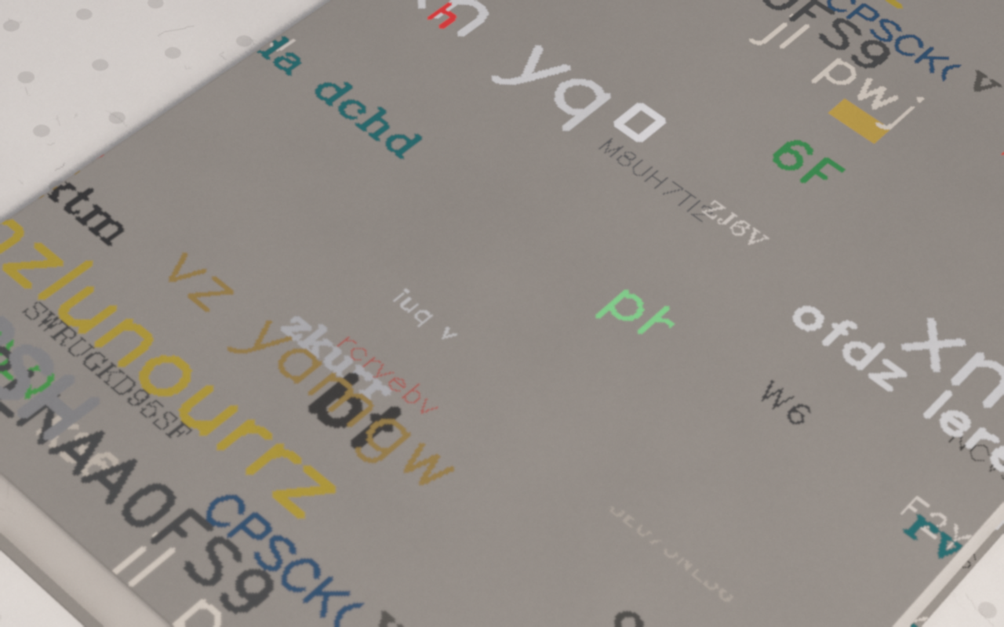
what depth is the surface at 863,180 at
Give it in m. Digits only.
0.393
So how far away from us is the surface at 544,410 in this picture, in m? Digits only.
0.353
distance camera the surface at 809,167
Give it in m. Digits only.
0.394
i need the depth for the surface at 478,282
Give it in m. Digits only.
0.368
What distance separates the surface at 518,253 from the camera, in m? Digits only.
0.373
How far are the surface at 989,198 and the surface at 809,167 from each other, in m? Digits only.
0.034
